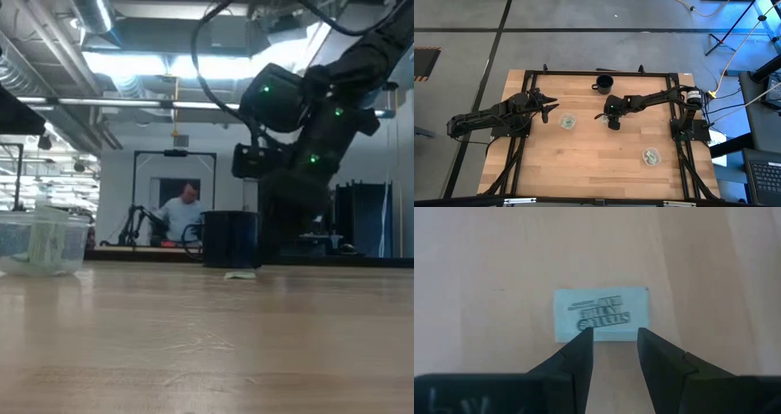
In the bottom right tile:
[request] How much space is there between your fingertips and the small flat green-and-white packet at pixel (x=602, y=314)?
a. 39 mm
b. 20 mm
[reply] b
